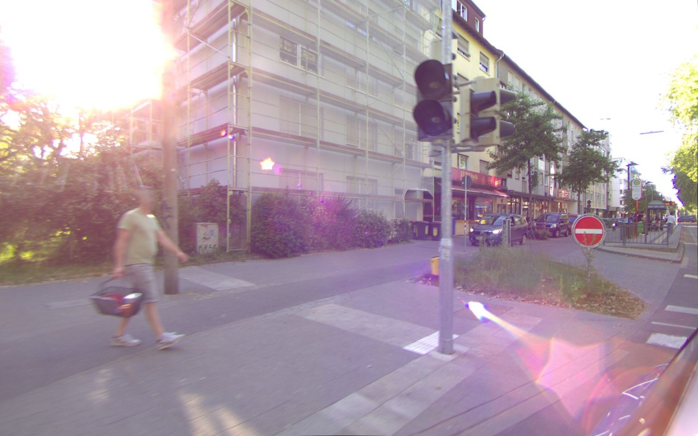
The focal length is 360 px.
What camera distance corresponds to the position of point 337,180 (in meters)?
16.5

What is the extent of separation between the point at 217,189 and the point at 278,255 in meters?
2.97

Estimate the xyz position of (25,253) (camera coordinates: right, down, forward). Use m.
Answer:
(-9.16, 1.10, 10.38)

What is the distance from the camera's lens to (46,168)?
9.74 m

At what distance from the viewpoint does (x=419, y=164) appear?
20108 mm

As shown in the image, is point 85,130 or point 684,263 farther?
point 85,130

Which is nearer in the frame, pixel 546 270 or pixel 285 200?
pixel 546 270

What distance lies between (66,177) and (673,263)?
57.4 feet

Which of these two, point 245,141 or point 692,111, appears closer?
point 245,141

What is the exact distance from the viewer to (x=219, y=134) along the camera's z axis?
44.6 ft

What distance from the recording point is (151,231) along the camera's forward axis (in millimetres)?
4267

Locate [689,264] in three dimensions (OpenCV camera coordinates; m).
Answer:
(10.56, 1.50, 11.05)

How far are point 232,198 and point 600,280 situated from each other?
36.9 ft

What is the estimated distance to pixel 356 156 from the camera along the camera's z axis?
17302 millimetres

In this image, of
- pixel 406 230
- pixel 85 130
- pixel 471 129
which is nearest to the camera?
pixel 471 129

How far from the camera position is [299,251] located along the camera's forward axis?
12.8 meters

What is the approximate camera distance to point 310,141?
14.4 metres

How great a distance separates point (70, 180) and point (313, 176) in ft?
28.5

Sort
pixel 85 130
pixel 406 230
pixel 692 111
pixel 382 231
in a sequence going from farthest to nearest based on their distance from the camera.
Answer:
1. pixel 692 111
2. pixel 85 130
3. pixel 406 230
4. pixel 382 231

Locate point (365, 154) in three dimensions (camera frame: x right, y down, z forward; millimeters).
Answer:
(998, -2657, 16757)

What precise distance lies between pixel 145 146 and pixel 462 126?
586 inches

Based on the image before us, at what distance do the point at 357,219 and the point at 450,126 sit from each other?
1180cm

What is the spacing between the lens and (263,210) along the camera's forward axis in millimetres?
11973
